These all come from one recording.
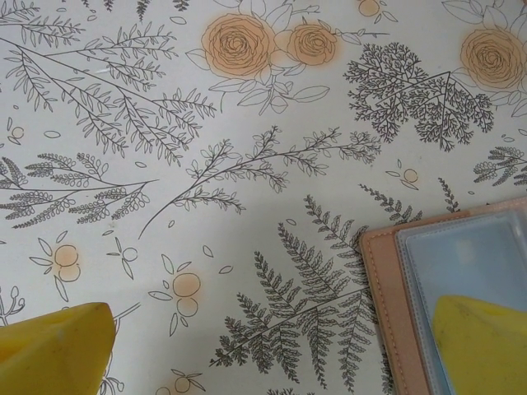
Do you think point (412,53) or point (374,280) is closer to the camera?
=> point (374,280)
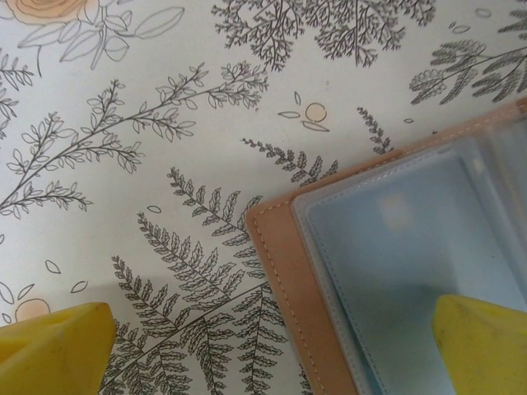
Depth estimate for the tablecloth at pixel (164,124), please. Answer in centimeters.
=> 11.8 cm
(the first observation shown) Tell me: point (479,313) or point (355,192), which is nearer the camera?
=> point (479,313)
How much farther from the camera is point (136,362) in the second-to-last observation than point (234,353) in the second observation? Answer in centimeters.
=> 3.1 cm
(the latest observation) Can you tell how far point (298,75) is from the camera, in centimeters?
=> 11.8 cm
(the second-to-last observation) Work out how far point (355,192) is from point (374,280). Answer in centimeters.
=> 4.5 cm
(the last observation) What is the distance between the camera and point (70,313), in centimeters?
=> 8.4 cm
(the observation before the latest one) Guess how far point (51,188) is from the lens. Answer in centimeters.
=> 15.5 cm
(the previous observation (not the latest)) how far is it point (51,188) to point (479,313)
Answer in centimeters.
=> 17.7 cm
